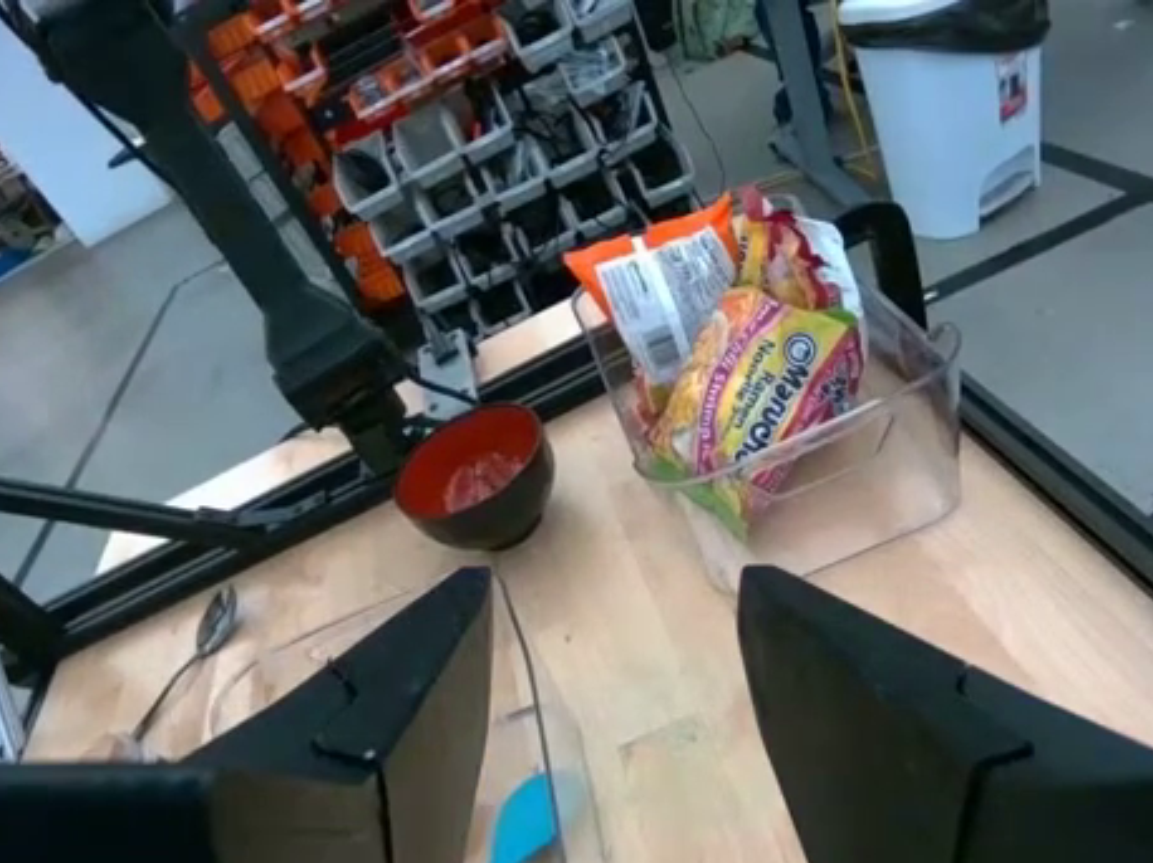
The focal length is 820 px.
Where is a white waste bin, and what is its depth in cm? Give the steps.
Position in the image: (952, 99)
Edge pixels: (874, 120), (1037, 116)
Size in the image = sqrt((1037 - 874)**2 + (120 - 116)**2) = 163 px
True size ~ 36.8 cm
Distance = focal length * true size / size in the image = 820 * 36.8 / 163 = 185.1 cm
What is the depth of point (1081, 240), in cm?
178.9
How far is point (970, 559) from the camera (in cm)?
41.0
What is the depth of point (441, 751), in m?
0.07
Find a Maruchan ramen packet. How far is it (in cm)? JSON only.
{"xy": [769, 378], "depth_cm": 47.0}
